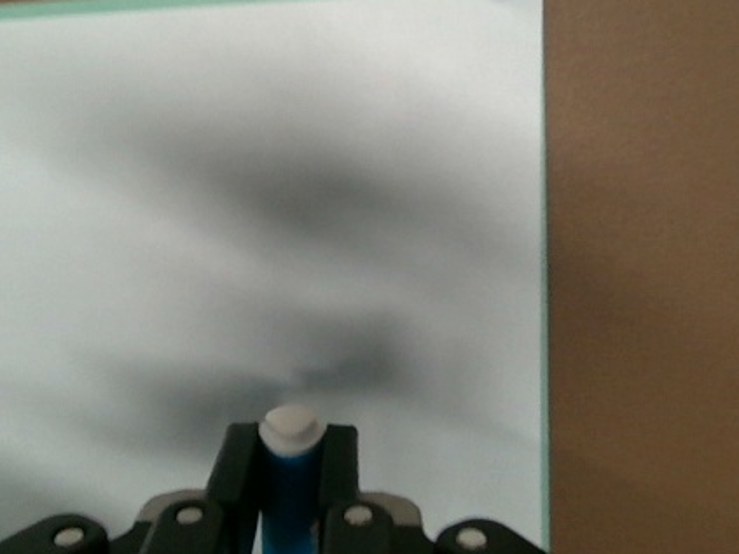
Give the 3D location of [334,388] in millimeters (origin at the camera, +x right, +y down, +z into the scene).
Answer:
(-12, 37, 228)

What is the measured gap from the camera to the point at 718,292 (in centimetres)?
22.6

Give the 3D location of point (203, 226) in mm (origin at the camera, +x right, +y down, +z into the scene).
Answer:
(-53, -16, 212)

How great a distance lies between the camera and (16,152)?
0.666 feet

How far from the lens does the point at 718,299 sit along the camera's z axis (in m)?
0.226

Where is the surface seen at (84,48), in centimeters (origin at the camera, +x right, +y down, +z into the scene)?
(-8.6, -6.9, 19.5)

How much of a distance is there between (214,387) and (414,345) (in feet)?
0.223

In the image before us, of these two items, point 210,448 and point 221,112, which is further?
point 210,448

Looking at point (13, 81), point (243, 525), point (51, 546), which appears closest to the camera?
point (51, 546)

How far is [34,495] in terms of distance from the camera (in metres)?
0.235

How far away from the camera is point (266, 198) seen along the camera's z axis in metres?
0.210

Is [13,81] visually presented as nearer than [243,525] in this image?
No

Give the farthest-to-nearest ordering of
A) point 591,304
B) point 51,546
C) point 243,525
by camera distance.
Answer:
point 591,304
point 243,525
point 51,546

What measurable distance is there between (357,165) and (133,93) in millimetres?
72

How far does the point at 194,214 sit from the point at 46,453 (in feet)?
0.327

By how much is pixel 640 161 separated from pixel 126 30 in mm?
163

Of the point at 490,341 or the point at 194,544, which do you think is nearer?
the point at 194,544

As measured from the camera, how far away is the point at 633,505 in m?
0.246

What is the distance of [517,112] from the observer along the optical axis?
0.675 ft

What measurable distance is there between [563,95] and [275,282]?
0.107 meters

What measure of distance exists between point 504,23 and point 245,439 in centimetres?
13.9

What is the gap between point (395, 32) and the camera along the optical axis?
0.198 m

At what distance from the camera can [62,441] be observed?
0.754ft
